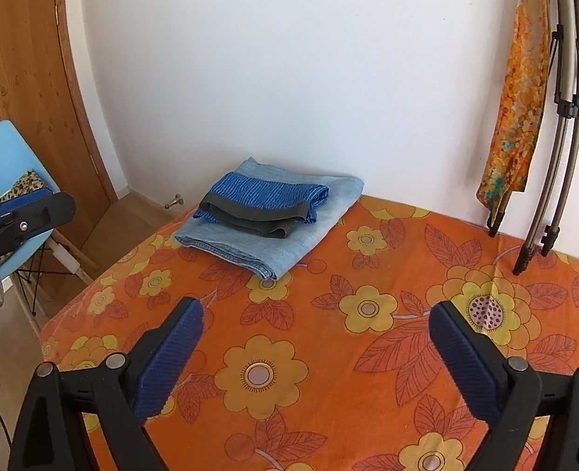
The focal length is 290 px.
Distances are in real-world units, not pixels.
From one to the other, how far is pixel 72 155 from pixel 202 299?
1.440 metres

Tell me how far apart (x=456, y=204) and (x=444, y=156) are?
0.090 metres

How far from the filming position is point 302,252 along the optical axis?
41.9 cm

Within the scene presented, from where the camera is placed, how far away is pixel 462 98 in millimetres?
325

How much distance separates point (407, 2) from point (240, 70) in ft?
1.257

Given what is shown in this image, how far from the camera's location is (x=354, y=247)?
17.23 inches

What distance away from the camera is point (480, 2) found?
0.711 feet

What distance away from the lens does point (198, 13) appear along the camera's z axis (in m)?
0.506

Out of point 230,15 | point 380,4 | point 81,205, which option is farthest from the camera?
point 81,205

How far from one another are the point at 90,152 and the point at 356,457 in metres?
1.781

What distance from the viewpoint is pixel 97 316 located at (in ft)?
1.326

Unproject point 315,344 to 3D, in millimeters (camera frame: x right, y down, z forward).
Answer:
(28, 128, 319)

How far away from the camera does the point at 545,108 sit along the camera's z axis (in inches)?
9.55

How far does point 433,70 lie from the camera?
32.7cm

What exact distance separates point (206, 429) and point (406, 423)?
20.6 centimetres

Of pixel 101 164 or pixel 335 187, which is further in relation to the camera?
pixel 101 164

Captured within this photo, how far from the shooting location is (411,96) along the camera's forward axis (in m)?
0.375

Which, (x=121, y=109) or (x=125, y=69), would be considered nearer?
(x=125, y=69)

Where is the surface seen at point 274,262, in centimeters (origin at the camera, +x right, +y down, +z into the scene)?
(-2.1, 3.7, 39.0)

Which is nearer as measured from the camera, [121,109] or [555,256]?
[555,256]

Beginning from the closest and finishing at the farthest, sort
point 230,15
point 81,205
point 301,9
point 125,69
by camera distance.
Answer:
point 301,9, point 230,15, point 125,69, point 81,205

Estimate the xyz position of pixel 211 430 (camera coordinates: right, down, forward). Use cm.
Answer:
(-8.8, 20.8, 24.8)

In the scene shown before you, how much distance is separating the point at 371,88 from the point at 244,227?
31.1 centimetres
